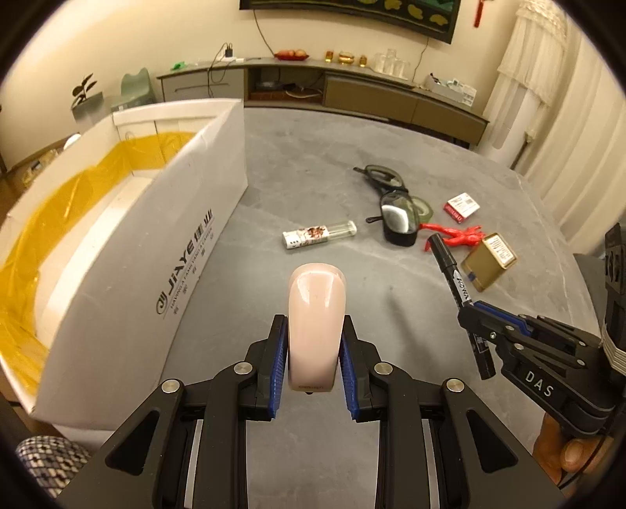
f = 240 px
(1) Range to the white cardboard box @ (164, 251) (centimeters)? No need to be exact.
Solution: Approx. 15cm.
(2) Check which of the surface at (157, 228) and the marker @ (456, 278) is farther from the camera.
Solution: The marker @ (456, 278).
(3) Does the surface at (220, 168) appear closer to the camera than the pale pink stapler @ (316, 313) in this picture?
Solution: Nope.
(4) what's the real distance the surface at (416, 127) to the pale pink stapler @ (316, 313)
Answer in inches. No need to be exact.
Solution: Approx. 67in.
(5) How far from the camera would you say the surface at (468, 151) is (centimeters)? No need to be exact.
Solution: Approx. 51cm.
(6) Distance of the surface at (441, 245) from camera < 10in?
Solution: Yep.
